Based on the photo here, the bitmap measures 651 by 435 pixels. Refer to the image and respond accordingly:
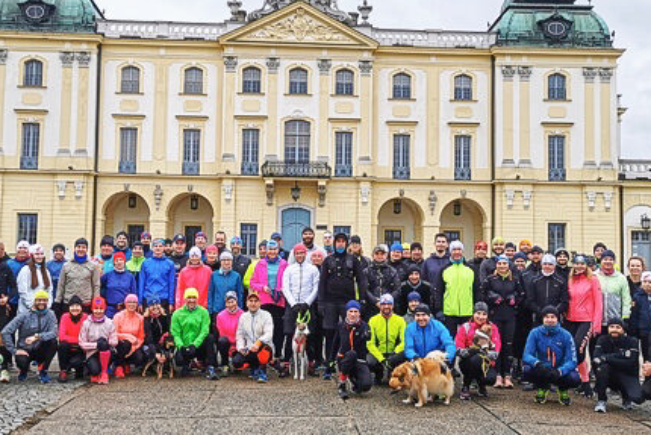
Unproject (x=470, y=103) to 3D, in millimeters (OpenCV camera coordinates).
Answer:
(6796, -5344, 32125)

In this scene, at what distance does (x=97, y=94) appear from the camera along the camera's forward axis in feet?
101

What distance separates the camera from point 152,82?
31.1 meters

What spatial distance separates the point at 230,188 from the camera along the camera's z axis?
3060 cm

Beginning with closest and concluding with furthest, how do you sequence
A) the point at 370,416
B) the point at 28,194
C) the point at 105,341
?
the point at 370,416, the point at 105,341, the point at 28,194

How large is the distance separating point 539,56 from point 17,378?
28.7 meters

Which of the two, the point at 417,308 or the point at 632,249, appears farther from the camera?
the point at 632,249

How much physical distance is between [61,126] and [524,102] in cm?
2122

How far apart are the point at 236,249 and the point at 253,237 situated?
68.5 ft

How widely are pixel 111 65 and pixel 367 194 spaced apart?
13.1m

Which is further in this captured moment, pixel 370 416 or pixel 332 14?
pixel 332 14

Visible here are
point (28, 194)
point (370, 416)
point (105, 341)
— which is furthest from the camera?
point (28, 194)

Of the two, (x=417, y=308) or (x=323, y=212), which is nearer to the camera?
(x=417, y=308)

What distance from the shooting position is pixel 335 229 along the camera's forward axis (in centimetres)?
3111

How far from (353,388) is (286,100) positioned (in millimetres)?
24515

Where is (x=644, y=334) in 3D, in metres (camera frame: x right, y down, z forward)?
(3.78, 1.38, 8.16)

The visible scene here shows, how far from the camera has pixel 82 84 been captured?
100 ft

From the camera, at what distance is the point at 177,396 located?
762cm

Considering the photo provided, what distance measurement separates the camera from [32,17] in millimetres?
30737

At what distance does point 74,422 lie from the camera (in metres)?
6.42

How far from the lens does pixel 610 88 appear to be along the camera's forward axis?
1261 inches

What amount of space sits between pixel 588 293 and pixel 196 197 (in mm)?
25607

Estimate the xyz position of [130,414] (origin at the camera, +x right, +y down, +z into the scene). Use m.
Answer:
(-1.93, 1.96, 6.73)
